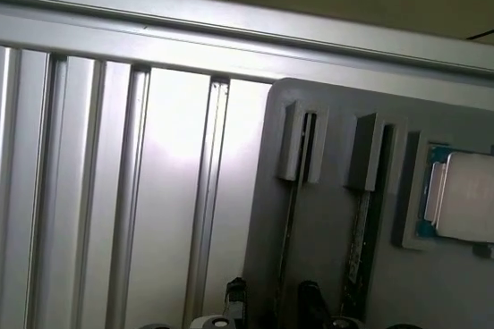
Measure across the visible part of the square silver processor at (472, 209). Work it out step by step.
True span ~ 4.1 cm
Edge pixels: (467, 239), (482, 155)
Span in the image = sqrt((482 - 467)**2 + (239 - 155)**2) = 85 px
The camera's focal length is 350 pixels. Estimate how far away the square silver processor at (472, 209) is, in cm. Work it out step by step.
Depth = focal length * true span / span in the image = 350 * 4.1 / 85 = 16.9 cm
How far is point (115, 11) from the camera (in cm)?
16.9
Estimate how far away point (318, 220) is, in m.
0.177
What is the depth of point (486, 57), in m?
0.184
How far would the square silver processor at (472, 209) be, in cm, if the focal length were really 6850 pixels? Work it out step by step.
Depth = focal length * true span / span in the image = 6850 * 4.1 / 85 = 330.4 cm
